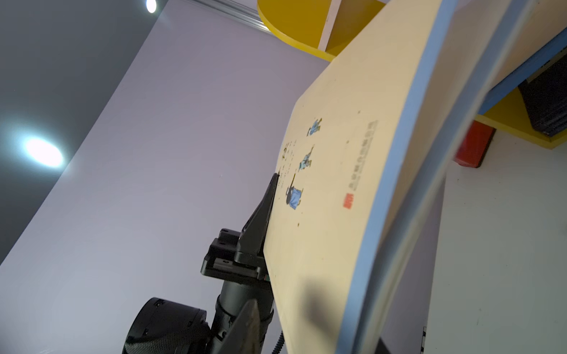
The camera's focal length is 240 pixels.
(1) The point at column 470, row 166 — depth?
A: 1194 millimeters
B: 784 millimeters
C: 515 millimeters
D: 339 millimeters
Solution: C
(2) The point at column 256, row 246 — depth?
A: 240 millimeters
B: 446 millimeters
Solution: A
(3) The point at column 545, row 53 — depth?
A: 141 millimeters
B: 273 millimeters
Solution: B
